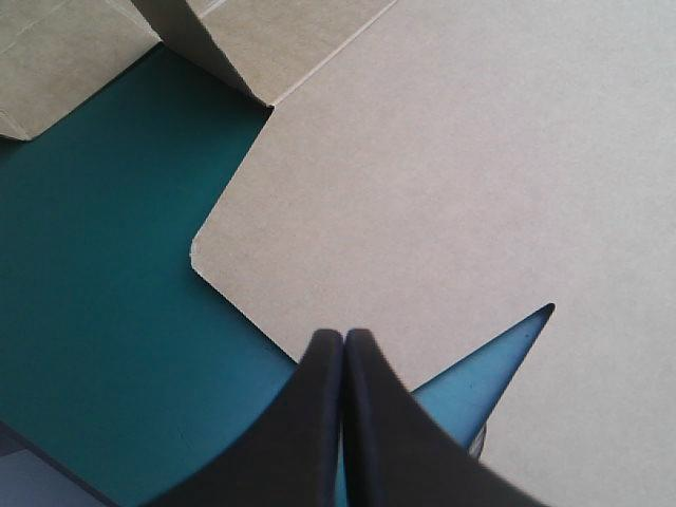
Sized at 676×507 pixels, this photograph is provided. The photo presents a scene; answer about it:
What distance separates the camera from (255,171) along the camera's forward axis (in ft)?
0.926

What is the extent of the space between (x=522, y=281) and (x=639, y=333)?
55 mm

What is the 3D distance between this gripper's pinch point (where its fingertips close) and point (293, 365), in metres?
0.120

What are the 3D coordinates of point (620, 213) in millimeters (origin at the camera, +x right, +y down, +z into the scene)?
(144, -8, 268)

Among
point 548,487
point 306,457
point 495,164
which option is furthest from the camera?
point 495,164

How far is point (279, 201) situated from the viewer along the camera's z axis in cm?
27.4

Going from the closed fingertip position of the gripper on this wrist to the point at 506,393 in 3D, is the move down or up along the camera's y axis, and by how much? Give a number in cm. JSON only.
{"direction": "down", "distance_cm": 4.0}

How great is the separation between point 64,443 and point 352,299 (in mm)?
138

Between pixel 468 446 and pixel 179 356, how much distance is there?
0.435 ft

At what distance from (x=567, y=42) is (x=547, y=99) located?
1.92 inches

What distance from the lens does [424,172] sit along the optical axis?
281 mm

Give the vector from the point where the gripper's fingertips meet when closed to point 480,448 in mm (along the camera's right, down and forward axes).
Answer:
(59, 60, 98)

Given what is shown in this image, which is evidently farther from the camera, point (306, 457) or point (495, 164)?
point (495, 164)

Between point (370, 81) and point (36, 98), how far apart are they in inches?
7.67

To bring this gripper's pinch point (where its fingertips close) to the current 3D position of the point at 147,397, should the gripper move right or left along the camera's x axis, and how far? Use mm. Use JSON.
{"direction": "left", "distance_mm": 85}

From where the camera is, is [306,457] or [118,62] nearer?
[306,457]

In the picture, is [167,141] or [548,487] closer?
[548,487]

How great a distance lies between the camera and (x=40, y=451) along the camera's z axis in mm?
223

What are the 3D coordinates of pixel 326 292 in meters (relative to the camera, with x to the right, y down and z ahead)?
(-0.005, 0.030, 0.251)

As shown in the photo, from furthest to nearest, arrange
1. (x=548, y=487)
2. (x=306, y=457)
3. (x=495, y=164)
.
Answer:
(x=495, y=164)
(x=548, y=487)
(x=306, y=457)

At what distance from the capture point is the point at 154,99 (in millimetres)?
305

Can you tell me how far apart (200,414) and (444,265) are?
0.132 meters

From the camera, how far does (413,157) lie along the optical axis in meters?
0.285

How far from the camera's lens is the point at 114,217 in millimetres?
271

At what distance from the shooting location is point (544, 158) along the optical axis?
284mm

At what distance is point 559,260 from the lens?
0.257 meters

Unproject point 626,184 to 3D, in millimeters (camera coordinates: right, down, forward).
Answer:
(152, -23, 276)
